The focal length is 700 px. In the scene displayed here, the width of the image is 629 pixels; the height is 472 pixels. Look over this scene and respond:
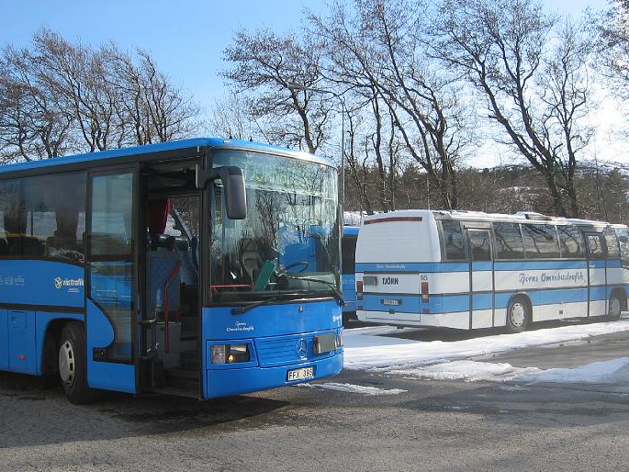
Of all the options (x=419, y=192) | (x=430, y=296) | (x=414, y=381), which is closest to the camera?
(x=414, y=381)

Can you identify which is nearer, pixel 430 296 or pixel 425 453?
pixel 425 453

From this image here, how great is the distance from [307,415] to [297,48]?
84.0 feet

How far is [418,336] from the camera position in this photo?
17358 millimetres

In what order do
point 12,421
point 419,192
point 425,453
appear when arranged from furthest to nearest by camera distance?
point 419,192 > point 12,421 > point 425,453

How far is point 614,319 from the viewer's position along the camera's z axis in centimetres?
2093

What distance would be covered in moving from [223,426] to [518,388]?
4338 millimetres

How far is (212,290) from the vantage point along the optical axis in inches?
298

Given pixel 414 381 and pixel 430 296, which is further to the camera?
pixel 430 296

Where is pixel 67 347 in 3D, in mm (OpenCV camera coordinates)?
(-3185, 1439, 8999)

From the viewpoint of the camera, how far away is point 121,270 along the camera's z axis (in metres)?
8.32

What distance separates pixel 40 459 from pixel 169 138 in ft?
103

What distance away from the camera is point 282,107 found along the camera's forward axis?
32234mm

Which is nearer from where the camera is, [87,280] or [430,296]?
[87,280]

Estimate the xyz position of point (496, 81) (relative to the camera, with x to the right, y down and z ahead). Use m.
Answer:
(7.48, -6.36, 28.82)

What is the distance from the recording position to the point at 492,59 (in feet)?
94.7

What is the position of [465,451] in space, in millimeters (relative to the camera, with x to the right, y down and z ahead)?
(1408, 2013, 6482)

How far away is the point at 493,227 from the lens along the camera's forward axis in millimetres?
17139

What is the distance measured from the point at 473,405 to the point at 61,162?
6142 mm

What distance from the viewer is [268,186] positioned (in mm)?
8127

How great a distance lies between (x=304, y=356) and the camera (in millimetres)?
8207

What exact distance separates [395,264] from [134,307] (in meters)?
9.20

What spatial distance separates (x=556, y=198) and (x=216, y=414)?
2340 centimetres
